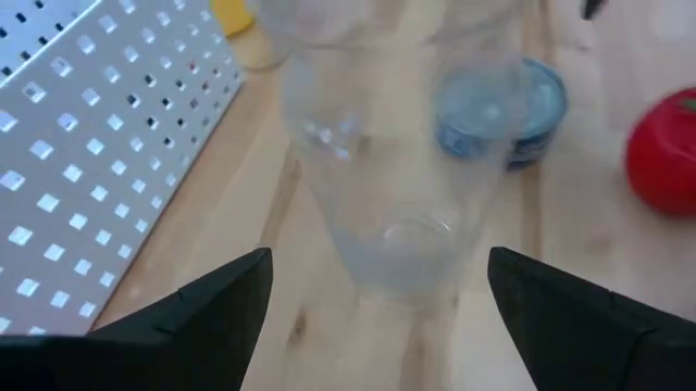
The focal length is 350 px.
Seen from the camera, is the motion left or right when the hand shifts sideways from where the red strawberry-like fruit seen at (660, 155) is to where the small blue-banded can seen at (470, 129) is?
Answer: Left
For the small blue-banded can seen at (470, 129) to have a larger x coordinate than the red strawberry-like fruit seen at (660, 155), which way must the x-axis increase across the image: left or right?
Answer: Left
